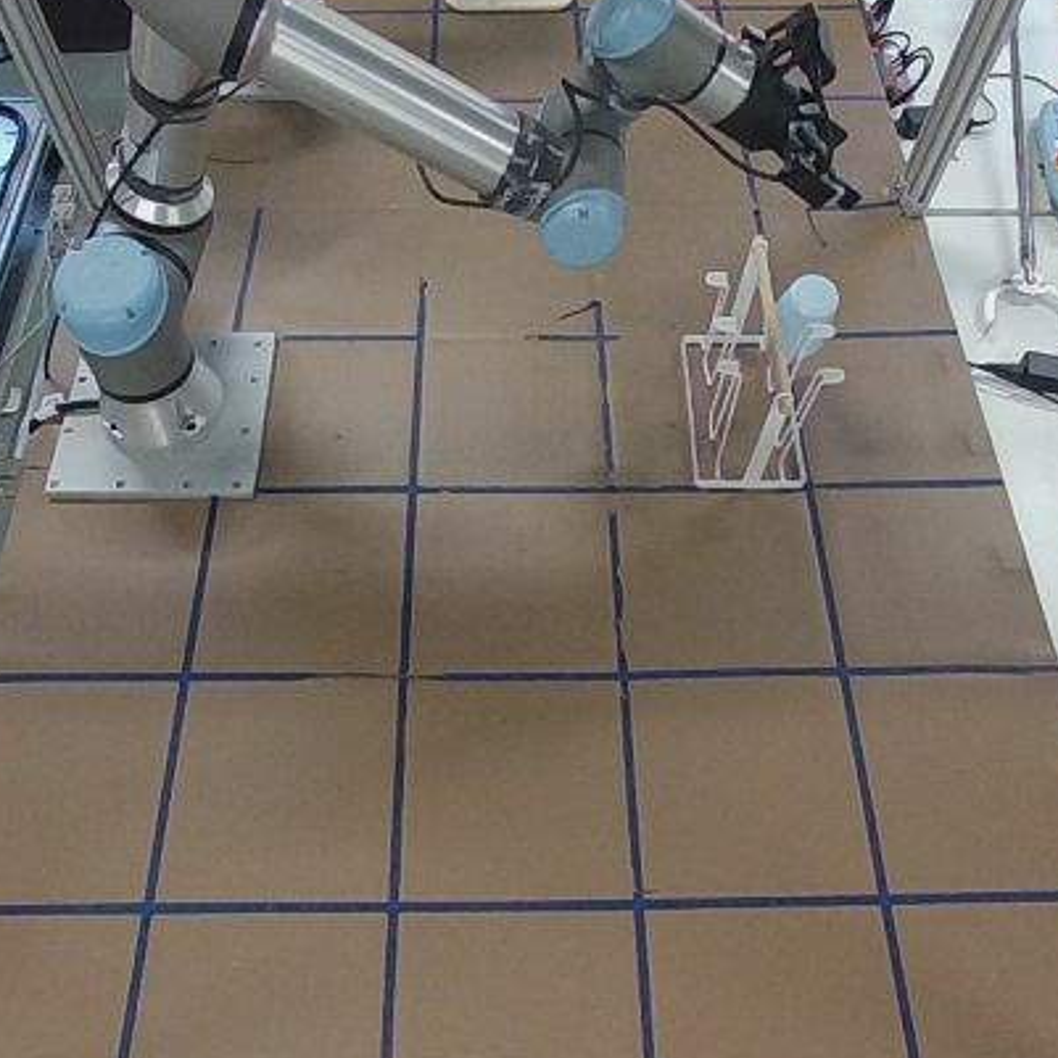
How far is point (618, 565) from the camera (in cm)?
112.4
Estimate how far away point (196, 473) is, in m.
1.181
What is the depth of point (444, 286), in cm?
134.1
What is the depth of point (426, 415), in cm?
123.9
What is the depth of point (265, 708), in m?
1.050
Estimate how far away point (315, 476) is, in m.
1.190
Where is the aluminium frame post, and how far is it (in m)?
(964, 77), 1.219 m
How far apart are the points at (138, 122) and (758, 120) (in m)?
0.611
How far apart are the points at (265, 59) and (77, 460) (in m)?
0.606
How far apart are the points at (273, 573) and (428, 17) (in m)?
1.068
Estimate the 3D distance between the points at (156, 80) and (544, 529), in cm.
61.3
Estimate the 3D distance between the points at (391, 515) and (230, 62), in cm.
53.5
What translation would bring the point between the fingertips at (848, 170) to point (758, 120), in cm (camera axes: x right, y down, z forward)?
-11.8, -1.2, -9.4
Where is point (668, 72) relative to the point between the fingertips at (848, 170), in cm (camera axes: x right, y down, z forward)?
-21.0, -3.6, -13.8
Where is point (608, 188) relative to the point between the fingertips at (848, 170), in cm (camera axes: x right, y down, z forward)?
-26.6, 7.5, -15.6
